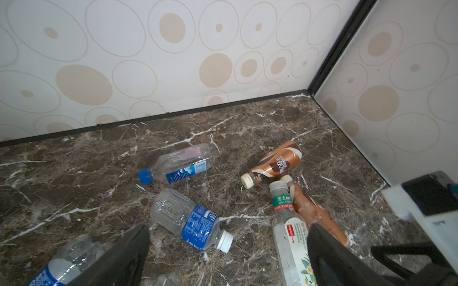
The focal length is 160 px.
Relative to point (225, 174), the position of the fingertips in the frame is lower.
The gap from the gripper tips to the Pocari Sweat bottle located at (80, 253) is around 30.4 centimeters.
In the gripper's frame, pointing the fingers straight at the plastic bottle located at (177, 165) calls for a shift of 10.6 centimeters left and 11.0 centimeters down.
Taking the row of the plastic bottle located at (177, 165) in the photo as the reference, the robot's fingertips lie below it.
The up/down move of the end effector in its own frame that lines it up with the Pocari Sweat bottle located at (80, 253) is 17.3 centimeters down.
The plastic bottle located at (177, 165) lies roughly 28.0 centimeters from the fingertips.
